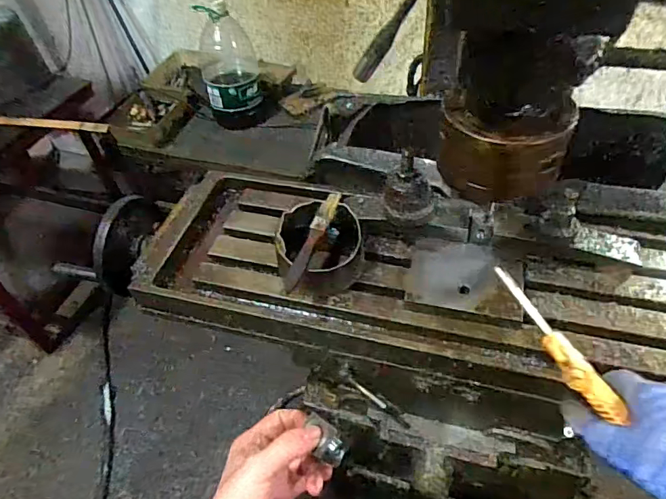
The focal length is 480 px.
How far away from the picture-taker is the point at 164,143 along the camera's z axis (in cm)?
162.5

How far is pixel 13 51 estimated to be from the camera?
129.7 centimetres

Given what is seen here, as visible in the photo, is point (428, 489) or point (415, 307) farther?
point (428, 489)

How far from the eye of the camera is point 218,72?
5.090 ft

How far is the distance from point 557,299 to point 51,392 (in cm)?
157.7

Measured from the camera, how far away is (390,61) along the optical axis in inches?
69.84

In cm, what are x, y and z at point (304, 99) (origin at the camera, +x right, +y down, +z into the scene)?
(-9.8, -51.1, 163.4)

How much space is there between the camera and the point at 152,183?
5.940 ft

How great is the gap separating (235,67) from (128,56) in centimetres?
75.0

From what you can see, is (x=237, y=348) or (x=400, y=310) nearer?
(x=400, y=310)

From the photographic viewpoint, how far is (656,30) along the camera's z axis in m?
1.36

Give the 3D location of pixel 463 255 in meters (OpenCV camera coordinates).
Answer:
(0.156, 0.008, 0.578)

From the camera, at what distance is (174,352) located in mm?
1599

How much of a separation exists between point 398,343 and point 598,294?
0.784 feet

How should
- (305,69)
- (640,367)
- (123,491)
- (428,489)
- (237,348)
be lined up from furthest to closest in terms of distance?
(305,69), (237,348), (123,491), (428,489), (640,367)

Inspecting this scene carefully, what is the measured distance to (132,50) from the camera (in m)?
2.00

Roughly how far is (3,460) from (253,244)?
133.2cm

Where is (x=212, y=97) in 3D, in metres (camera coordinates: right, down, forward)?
(-0.376, -0.475, 1.499)

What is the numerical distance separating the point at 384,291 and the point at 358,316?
0.04m

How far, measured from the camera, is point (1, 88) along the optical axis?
130.9cm

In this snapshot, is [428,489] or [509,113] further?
[428,489]

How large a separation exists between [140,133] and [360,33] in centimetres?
82.2

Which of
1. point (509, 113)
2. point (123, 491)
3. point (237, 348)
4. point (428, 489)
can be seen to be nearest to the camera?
point (509, 113)
